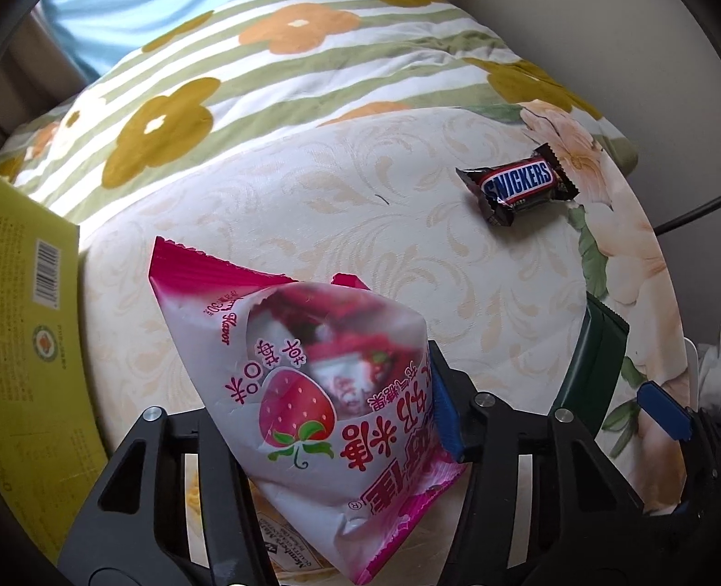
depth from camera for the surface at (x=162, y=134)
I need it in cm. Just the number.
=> 37.3
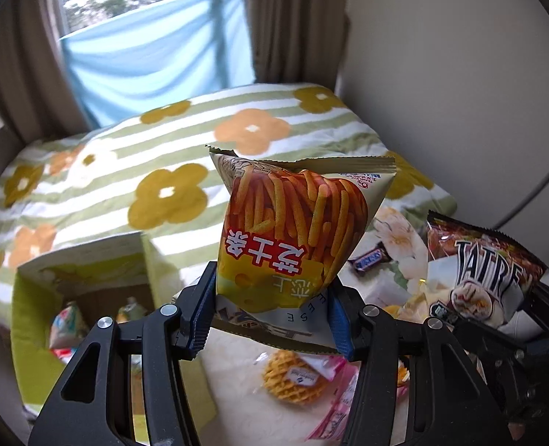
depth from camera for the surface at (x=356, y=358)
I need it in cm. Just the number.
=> 6.5
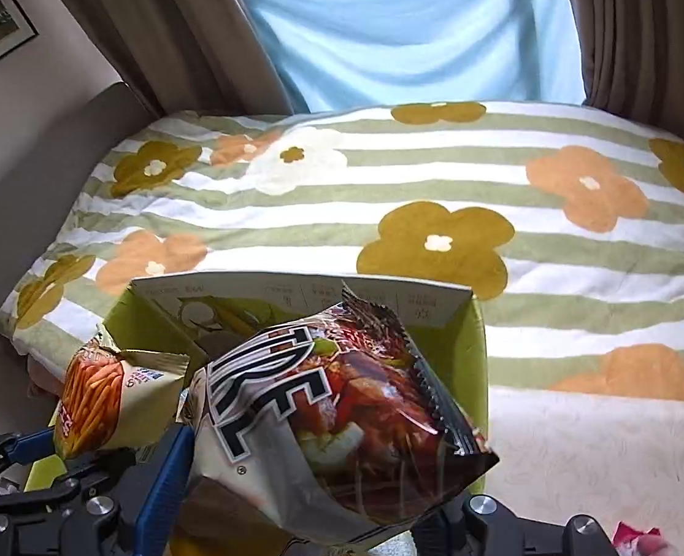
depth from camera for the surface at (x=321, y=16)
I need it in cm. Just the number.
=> 105.7
